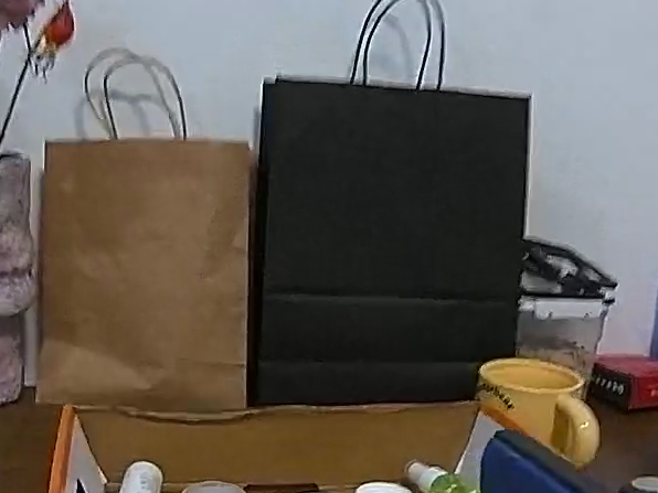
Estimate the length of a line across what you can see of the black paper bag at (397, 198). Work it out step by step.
Real span ≈ 26.1 cm
Edge pixels: (257, 191), (524, 206)
Span in pixels = √((524 − 257)² + (206 − 191)²) = 267 px
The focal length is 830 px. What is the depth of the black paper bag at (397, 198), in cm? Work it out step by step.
Distance from the camera = focal length × real span ÷ span in pixels = 830 × 26.1 ÷ 267 = 81.1 cm
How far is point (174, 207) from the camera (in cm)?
79.7
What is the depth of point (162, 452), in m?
0.606
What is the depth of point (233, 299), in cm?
79.3
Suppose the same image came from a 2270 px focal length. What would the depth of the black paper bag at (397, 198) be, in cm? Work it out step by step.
Distance from the camera = focal length × real span ÷ span in pixels = 2270 × 26.1 ÷ 267 = 221.9 cm
